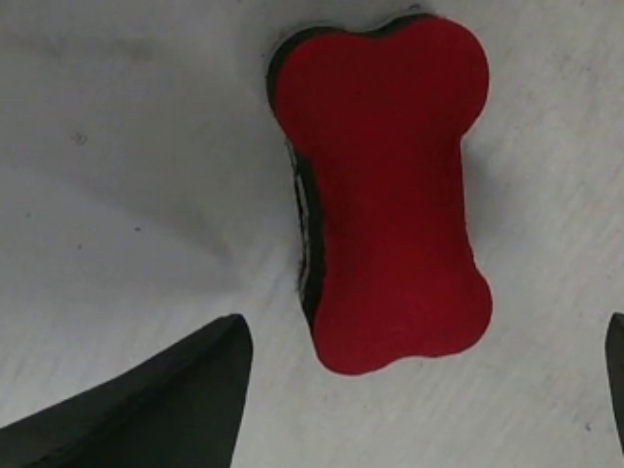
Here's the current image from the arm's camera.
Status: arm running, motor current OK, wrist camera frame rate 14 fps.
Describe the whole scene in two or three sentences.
A red, bone-shaped object with a dark edge, which looks like a board eraser, lies on a pale, slightly marked surface. Dark gripper fingers come into view at the lower left and the right edge. Soft shadows fall across the surface.

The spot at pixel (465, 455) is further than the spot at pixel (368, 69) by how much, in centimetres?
6.7 centimetres.

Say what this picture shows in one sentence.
The picture shows a red bone-shaped object, probably an eraser, on a pale surface with dark gripper fingers at the edges.

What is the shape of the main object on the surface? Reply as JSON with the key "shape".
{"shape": "bone"}

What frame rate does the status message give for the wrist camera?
The wrist camera frame rate is 14 fps.

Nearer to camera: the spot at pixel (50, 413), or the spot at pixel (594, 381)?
The spot at pixel (50, 413).

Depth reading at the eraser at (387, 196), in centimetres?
14.1 centimetres.

